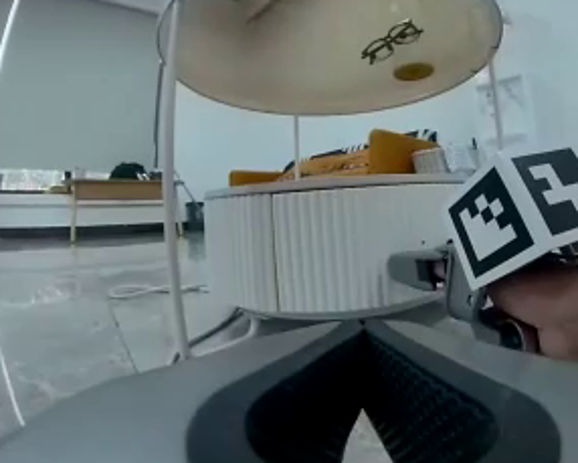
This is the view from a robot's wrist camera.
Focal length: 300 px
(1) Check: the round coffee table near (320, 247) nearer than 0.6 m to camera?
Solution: Yes
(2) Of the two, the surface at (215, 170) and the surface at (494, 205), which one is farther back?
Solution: surface at (215, 170)
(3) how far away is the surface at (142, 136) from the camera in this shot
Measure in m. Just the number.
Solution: 3.15
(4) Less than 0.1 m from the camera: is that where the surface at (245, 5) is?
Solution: No
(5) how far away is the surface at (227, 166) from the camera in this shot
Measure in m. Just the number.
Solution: 3.55
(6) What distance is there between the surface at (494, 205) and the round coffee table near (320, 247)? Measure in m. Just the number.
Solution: 0.19
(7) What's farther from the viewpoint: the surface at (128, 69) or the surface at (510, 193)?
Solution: surface at (128, 69)
